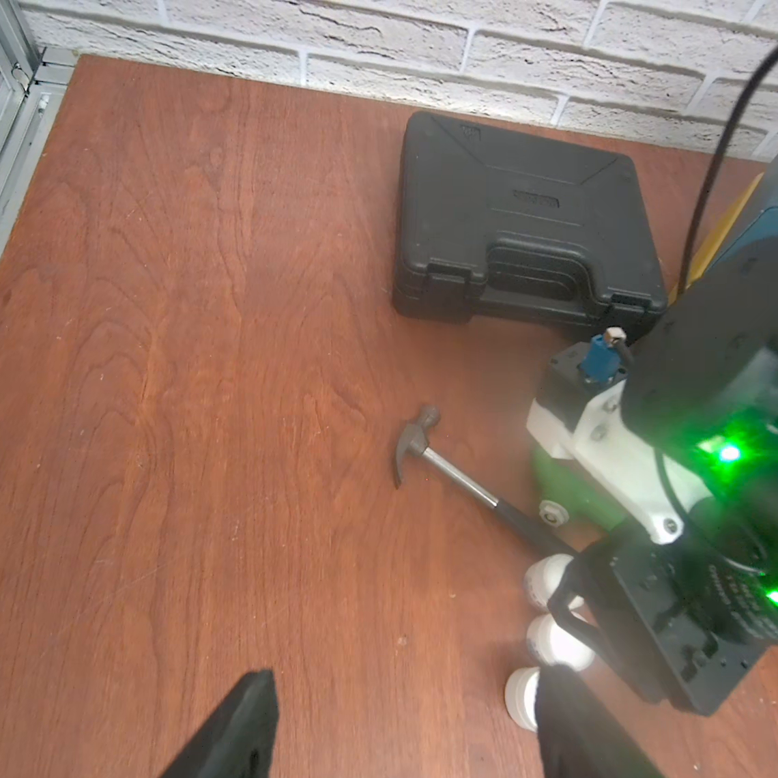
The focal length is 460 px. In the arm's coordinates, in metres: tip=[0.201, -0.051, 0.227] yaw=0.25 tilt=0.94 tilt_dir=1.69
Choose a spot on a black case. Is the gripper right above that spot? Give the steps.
Black case: at (523, 220)
Where the gripper would land: (350, 666)
Gap right in the image ≈ 0.125 m
Gap up in the image ≈ 0.317 m
Image right, in the arm's axes = (cos(yaw), sin(yaw)) = (cos(0.25), sin(0.25)) = (0.969, 0.247)
Image up, in the arm's axes = (-sin(yaw), cos(yaw)) = (-0.247, 0.969)
Move = gap right * image right + gap up * image up = 0.125 * (0.969, 0.247) + 0.317 * (-0.247, 0.969) = (0.043, 0.338) m
Goal = tip + move = (0.201, -0.051) + (0.043, 0.338) = (0.244, 0.287) m
Length of the move = sqrt(0.043^2 + 0.338^2) = 0.341 m
Lined up (within 0.02 m)? 0.341 >= 0.02, so no
